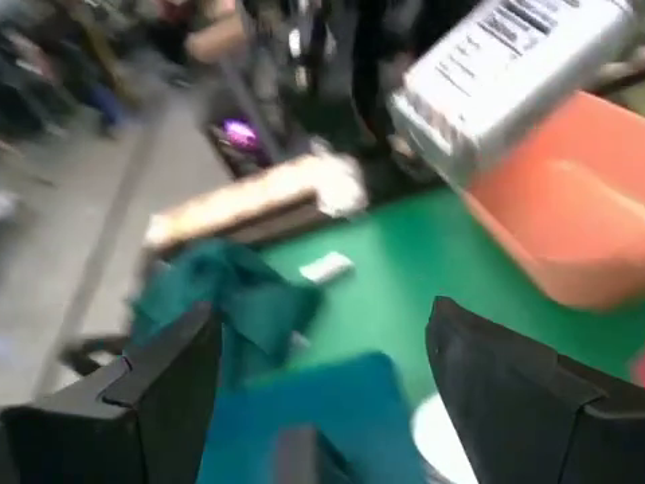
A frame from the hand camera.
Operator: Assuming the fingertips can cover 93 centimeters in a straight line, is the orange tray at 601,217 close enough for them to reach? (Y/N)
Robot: Y.
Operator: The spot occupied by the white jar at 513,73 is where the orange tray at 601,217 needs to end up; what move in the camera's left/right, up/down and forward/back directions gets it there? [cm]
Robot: 21.6 centimeters left, 3.5 centimeters up and 24.9 centimeters back.
